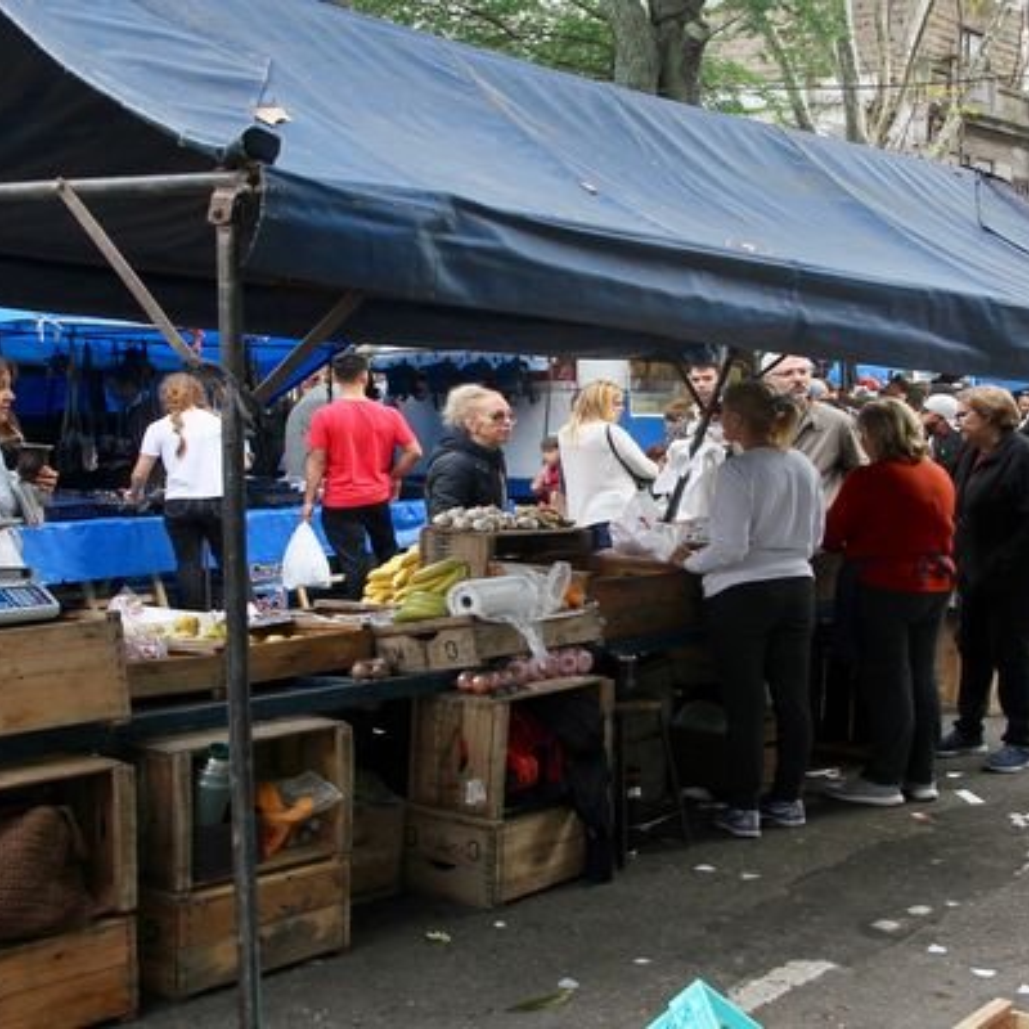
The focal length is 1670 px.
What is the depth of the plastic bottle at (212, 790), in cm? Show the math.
Opposite edges: (215, 744), (213, 825)
True size ≈ 25.2 cm
Size in the image = √((215 − 213)² + (825 − 744)²) = 81 px
Depth = focal length × true size ÷ size in the image = 1670 × 25.2 ÷ 81 = 519.6 cm
